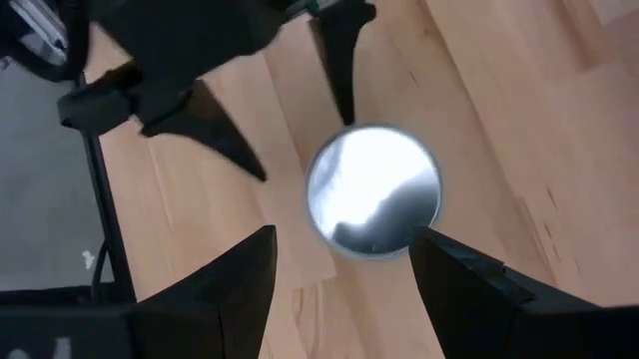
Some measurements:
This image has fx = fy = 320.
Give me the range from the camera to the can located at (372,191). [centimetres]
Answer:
15.4 cm.
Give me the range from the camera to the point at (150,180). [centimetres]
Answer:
30.9 cm.
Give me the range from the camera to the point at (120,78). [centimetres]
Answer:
15.4 cm.
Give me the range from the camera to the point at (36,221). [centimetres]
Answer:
146.3 cm.
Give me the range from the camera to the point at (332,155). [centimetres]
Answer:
15.9 cm.
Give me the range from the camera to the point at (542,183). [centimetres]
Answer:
22.1 cm.
